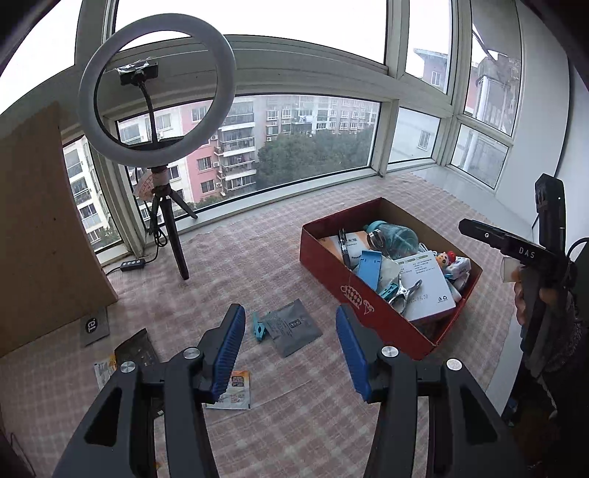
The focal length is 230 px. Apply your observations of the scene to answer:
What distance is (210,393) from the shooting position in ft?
0.204

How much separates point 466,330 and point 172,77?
0.740 metres

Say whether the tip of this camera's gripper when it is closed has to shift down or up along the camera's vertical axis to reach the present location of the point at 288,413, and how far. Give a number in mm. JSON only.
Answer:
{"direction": "down", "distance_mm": 185}

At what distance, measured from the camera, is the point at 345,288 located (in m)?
0.358

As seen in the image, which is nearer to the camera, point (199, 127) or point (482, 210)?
point (199, 127)

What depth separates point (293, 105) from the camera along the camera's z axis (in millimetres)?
528

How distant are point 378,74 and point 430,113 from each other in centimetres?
61.5

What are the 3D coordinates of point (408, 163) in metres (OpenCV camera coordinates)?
(0.616, -0.452, 1.011)

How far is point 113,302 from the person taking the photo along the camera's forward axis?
34.7cm

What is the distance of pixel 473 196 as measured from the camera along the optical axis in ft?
2.844

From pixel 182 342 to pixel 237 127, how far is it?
0.486m

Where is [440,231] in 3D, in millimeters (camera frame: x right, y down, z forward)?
(458, -56, 585)

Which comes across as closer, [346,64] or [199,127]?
[199,127]

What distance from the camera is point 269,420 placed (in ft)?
0.778

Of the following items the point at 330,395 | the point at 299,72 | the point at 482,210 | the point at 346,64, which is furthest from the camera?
the point at 482,210

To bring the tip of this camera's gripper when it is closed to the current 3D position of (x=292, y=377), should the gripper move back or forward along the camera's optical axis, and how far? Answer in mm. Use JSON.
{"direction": "forward", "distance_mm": 158}

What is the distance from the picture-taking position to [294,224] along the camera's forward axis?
568 millimetres

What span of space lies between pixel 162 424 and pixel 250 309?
0.248 m

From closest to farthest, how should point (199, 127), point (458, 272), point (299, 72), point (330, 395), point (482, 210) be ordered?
point (330, 395), point (199, 127), point (458, 272), point (299, 72), point (482, 210)

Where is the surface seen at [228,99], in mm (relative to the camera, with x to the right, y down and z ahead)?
(-93, -225, 276)

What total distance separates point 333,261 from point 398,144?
878 millimetres

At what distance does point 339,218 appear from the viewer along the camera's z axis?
45.7cm

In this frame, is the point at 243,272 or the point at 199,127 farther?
the point at 243,272

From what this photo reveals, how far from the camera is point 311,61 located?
392mm

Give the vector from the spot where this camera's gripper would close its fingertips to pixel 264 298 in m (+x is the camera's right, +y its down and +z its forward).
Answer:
(-0.048, 0.052, 0.263)

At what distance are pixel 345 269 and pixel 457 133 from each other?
1.404m

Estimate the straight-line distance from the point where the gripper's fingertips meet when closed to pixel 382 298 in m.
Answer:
0.206
